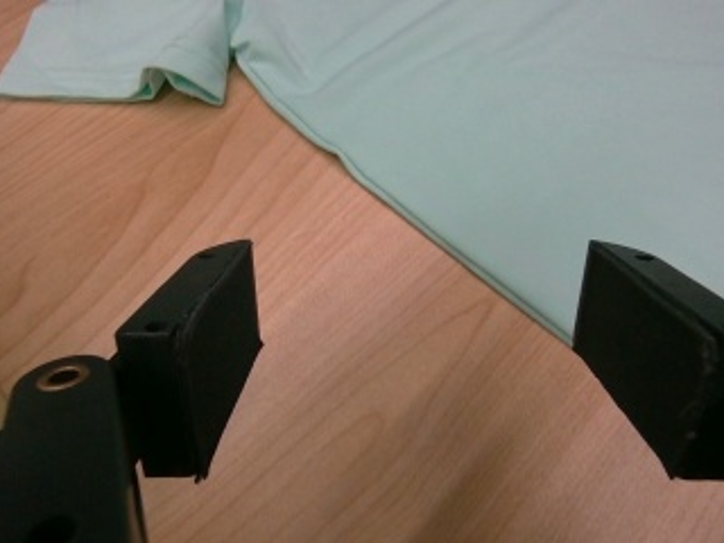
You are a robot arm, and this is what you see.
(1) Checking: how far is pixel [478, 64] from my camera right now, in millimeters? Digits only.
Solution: 206
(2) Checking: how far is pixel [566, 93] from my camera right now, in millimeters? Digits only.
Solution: 192
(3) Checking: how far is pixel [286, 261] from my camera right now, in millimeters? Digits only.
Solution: 171
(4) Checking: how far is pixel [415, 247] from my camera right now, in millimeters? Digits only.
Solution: 167
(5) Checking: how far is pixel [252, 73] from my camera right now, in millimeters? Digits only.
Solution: 219
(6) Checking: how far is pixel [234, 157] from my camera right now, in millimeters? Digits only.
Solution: 197
